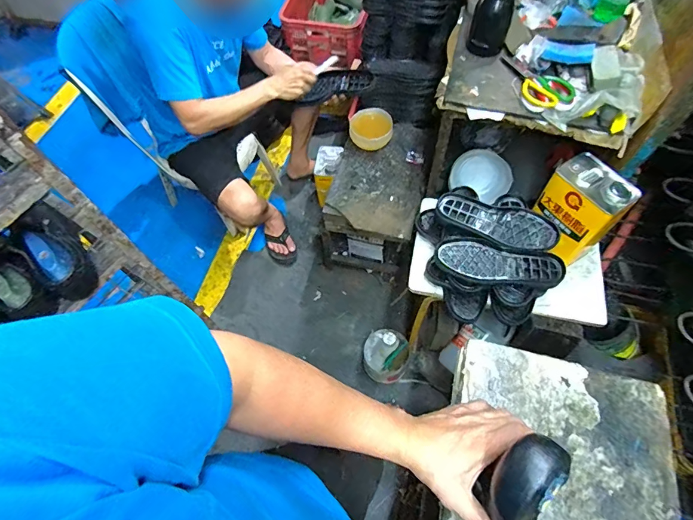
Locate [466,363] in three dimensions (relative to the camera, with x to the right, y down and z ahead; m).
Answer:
(0.212, 0.182, 0.702)

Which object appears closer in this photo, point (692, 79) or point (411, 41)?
point (692, 79)

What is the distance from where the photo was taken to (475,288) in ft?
2.950

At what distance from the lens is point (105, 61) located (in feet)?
4.104

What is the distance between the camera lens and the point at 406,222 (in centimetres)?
120.9

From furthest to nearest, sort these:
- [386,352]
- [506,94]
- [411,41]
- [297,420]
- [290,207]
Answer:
1. [290,207]
2. [411,41]
3. [386,352]
4. [506,94]
5. [297,420]

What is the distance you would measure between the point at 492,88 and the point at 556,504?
2.697 ft

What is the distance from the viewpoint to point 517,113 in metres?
0.870

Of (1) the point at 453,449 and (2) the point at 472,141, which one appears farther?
(2) the point at 472,141

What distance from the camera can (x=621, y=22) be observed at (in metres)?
0.908

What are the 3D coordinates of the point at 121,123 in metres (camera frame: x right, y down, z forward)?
(-0.784, -0.476, 1.383)

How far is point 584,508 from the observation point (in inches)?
23.38

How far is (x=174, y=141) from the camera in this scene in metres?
1.335

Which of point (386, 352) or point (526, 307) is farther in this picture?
point (386, 352)

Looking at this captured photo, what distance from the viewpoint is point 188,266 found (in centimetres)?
166.5

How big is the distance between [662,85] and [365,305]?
1.050 meters

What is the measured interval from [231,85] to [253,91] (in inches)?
9.61

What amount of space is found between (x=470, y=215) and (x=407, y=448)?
63.3 centimetres

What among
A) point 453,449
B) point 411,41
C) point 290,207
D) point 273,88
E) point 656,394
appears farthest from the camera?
point 290,207

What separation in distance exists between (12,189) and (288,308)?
3.273 ft

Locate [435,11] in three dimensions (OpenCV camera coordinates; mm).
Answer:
(301, -843, 1344)

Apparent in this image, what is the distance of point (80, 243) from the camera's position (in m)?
0.809

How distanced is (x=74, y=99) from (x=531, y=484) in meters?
2.492
